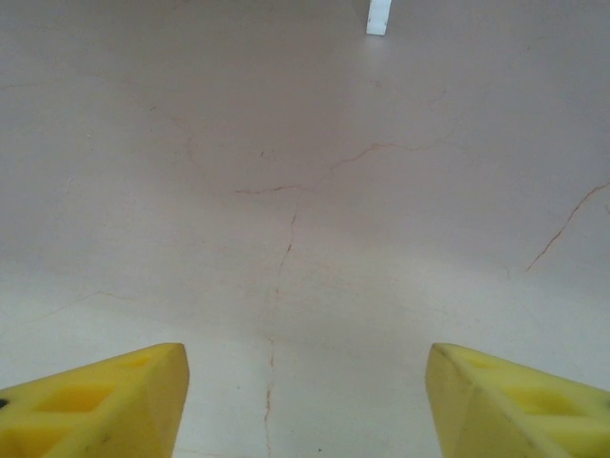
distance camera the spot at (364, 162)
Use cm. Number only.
21.0
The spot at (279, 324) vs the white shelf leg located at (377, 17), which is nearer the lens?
spot at (279, 324)
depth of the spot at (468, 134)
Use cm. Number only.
21.3
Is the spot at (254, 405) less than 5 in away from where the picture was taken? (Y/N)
N
